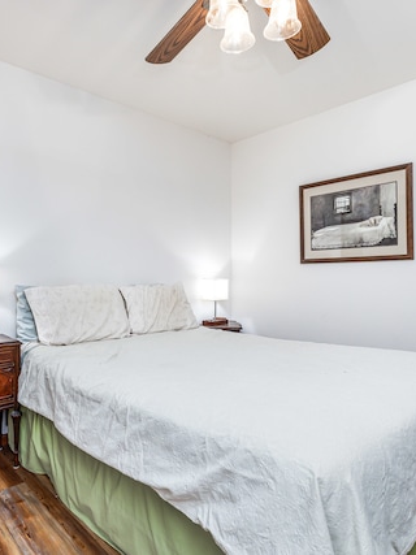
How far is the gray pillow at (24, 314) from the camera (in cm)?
253.9
